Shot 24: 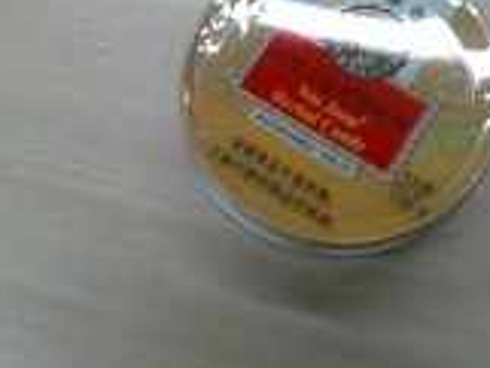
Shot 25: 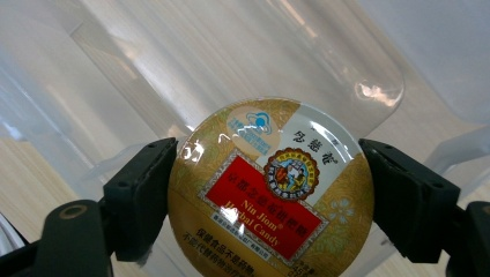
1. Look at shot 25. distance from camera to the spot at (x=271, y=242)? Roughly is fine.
Approximately 3 inches.
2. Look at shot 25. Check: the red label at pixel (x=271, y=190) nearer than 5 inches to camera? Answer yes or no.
Yes
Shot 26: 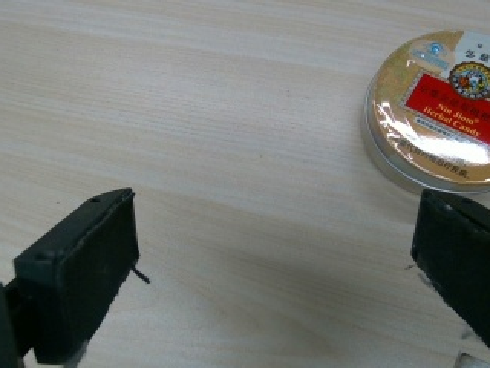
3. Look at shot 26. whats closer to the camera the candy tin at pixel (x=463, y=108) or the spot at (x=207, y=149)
The candy tin at pixel (x=463, y=108) is nearer.
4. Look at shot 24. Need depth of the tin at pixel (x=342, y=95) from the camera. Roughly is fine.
6 inches, roughly.
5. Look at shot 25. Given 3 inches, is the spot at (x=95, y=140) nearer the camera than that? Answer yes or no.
No
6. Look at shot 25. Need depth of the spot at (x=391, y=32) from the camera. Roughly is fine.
About 7 inches from the camera.
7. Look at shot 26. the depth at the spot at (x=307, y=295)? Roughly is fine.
About 6 inches from the camera.
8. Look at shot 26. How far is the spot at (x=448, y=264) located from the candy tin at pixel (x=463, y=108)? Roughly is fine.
Straight line: 3 inches.
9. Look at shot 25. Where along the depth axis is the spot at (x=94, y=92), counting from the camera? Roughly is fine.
Somewhere near 8 inches.
